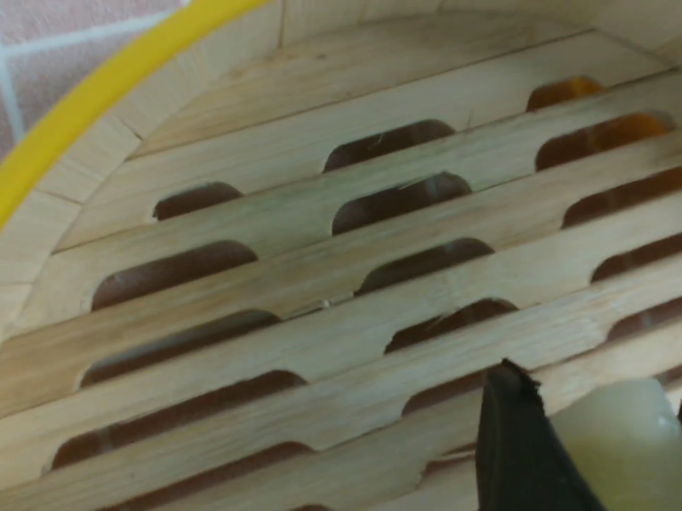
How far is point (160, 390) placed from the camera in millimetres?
142

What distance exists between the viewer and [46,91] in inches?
6.37

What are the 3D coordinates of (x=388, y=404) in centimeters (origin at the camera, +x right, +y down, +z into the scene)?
(1.1, 3.4, 14.6)

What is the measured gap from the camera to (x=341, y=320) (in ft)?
0.485

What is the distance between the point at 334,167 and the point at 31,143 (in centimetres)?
6.8

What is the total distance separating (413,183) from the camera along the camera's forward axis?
0.513 feet

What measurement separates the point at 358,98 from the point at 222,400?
3.08 inches

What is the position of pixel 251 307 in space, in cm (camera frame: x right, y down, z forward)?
(-2.1, 1.2, 14.8)

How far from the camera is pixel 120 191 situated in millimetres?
146

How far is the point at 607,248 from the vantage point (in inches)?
6.17

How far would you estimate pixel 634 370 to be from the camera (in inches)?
6.05

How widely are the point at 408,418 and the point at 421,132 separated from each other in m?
0.069

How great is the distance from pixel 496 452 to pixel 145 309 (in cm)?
8.6

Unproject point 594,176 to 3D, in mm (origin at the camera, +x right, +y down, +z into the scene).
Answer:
(63, -20, 159)

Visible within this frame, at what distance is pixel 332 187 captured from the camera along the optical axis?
0.503ft

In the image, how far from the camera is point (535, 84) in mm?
159

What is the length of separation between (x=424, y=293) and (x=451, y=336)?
0.012 meters

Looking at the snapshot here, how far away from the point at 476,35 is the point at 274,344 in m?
0.089
